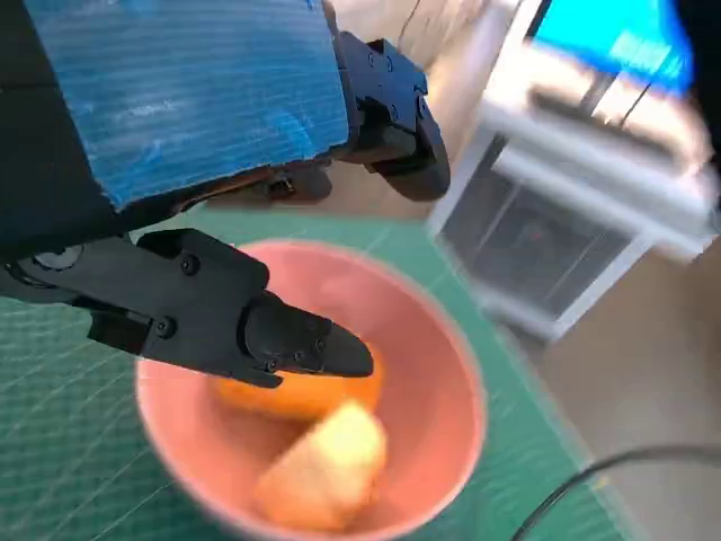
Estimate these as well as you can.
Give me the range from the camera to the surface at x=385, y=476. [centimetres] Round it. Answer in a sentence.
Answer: In this image, the depth of the surface at x=385, y=476 is roughly 28 centimetres.
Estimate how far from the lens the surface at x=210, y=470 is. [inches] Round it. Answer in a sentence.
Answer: From the lens, the surface at x=210, y=470 is about 9 inches away.
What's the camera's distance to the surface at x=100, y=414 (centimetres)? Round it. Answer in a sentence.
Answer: The surface at x=100, y=414 is at a depth of 28 centimetres.
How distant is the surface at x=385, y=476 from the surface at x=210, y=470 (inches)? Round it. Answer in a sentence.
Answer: The straight-line distance between the surface at x=210, y=470 and the surface at x=385, y=476 is 4 inches.
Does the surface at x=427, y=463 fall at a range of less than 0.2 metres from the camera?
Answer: no
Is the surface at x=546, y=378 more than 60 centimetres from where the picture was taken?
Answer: yes
